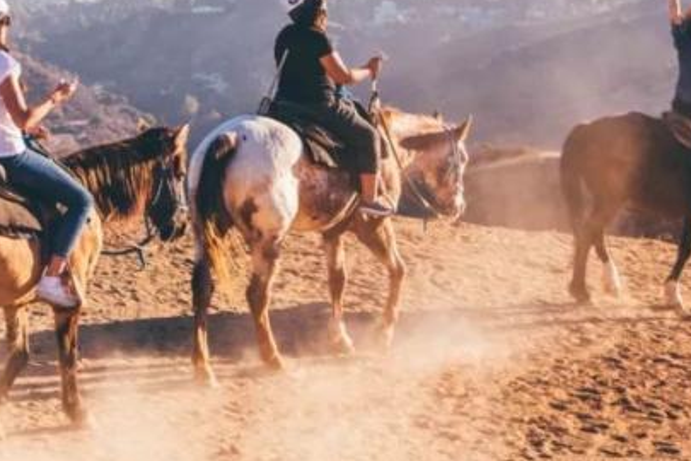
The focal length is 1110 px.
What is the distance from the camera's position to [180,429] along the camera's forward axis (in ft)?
34.2

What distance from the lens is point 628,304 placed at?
15.7m

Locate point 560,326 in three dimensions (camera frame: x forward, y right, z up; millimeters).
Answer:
(14559, 2792, -1256)

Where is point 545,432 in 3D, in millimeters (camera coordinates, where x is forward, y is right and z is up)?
(10968, 1954, -1985)

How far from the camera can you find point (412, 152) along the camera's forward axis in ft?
45.5

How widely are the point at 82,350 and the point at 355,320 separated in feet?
11.9

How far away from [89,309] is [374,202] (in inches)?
161

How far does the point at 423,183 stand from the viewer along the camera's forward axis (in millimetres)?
14190

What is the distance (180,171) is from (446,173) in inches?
173

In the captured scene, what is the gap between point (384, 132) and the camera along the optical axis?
1333 cm

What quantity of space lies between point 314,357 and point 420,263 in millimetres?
4671

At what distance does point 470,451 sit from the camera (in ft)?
34.1

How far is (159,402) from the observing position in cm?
1114

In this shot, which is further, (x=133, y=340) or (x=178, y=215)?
(x=133, y=340)

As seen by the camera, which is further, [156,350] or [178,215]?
[156,350]

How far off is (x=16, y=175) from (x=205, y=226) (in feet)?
8.31

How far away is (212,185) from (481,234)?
8768mm

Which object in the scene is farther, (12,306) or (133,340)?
(133,340)

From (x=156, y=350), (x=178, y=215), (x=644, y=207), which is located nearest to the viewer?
(x=178, y=215)

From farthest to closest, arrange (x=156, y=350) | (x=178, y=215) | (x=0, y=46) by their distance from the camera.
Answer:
(x=156, y=350), (x=178, y=215), (x=0, y=46)

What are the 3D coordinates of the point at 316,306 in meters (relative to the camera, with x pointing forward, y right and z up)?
(14.74, -0.39, -1.01)

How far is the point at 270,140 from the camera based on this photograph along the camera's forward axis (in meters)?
11.5

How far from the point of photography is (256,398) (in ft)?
37.4
